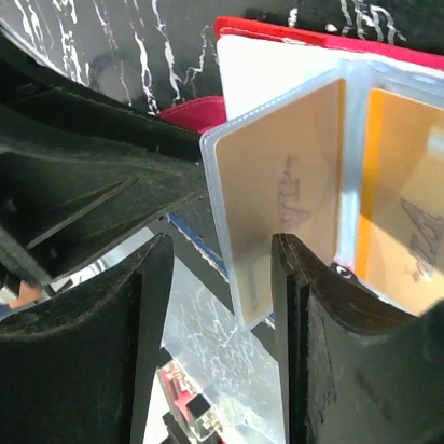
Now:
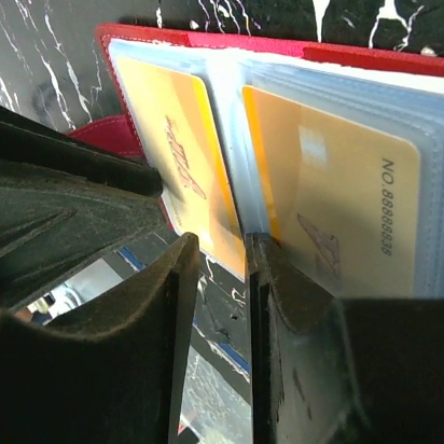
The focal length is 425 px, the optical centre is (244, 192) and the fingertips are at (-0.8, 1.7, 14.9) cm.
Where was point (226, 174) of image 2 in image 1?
[339, 161]
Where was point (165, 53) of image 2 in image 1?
[292, 49]
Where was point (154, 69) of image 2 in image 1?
[277, 62]
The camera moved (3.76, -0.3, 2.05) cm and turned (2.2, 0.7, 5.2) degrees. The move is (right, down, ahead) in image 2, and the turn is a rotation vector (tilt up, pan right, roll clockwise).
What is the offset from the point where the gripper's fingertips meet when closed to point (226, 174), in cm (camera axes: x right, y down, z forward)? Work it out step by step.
In image 1: (339, 161)
Lens distortion: small
Corrected for the turn = (339, 161) rotated by (-2.2, -0.7, -5.2) degrees = (331, 169)
Disparity in x = 331 - 226 = 105 px
Pixels from centre = 331 - 244 = 87 px
Depth = (focal length · move right - pixels from centre · move ahead) / disparity = (425 · 3.76 - 87 · 2.05) / 105 = (1598 - 178.35) / 105 = 1419.65 / 105 = 13.5 cm
Right of the camera = (x - centre x) · depth / focal length = (226 - 244) · 13.5 / 425 = -0.6 cm
Down from the camera = (y - centre y) · depth / focal length = (174 - 192) · 13.5 / 425 = -0.6 cm
From the fingertips = (right, down, depth) - fingertips = (-0.6, -0.6, 13.5) - (-0.8, 1.7, 14.9) = (0.2, -2.3, -1.4) cm
If I closed now, would that point be between the fingertips? no
